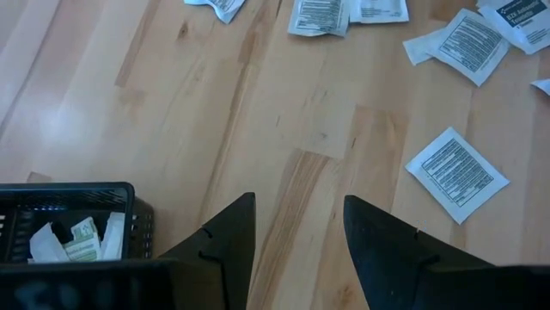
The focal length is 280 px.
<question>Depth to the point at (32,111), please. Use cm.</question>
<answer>26.0 cm</answer>
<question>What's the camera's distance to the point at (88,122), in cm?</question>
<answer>25.1 cm</answer>
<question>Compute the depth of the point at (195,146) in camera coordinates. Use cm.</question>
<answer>23.6 cm</answer>
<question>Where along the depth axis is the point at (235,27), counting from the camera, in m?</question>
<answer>0.257 m</answer>
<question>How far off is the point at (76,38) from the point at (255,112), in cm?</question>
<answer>20.1 cm</answer>
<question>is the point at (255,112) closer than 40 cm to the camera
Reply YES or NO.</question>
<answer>YES</answer>
